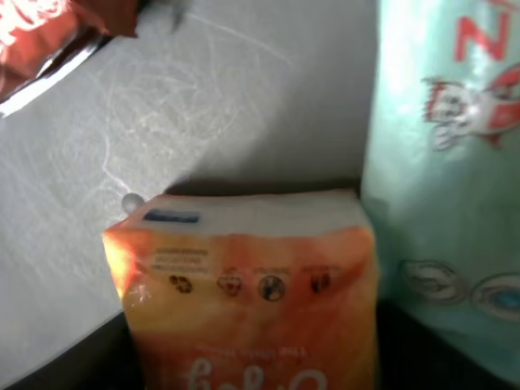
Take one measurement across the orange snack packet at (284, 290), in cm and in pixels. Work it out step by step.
Physical size ≈ 5.0 cm
Endpoints: (117, 290), (376, 290)
Size in the image = 376 − 117 = 259 px
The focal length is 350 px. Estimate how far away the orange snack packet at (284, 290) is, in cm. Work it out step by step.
Distance from the camera = focal length × physical size / size in the image = 350 × 5.0 / 259 = 6.8 cm
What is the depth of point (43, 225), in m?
0.10
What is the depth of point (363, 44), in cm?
7.0
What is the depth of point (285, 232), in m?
0.07
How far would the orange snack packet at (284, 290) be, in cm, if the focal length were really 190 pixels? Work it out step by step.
Distance from the camera = focal length × physical size / size in the image = 190 × 5.0 / 259 = 3.7 cm
